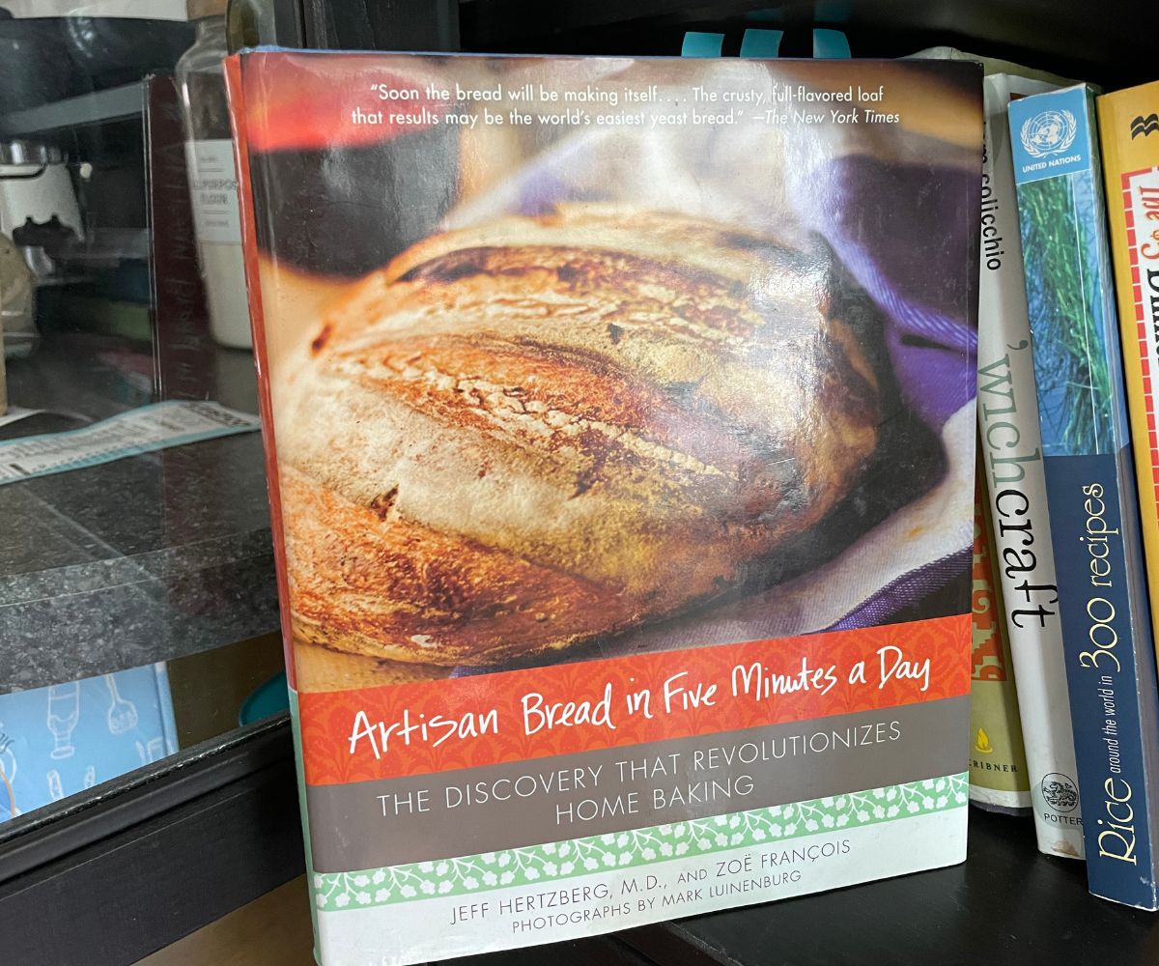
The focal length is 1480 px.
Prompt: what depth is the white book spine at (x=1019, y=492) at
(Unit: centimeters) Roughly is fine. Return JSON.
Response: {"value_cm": 44}

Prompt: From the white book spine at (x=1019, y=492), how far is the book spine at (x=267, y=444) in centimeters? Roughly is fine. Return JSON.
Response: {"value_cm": 22}

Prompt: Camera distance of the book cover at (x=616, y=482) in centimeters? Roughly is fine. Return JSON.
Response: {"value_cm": 41}

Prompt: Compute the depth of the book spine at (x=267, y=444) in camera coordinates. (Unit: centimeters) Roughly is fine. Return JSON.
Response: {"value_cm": 39}

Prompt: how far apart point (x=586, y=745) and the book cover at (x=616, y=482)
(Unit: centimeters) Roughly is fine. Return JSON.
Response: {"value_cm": 8}

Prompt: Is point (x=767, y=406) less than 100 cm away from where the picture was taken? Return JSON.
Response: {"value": true}

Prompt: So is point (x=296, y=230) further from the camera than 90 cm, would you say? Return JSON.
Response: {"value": false}

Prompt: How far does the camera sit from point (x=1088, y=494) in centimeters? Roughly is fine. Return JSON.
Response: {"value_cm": 42}

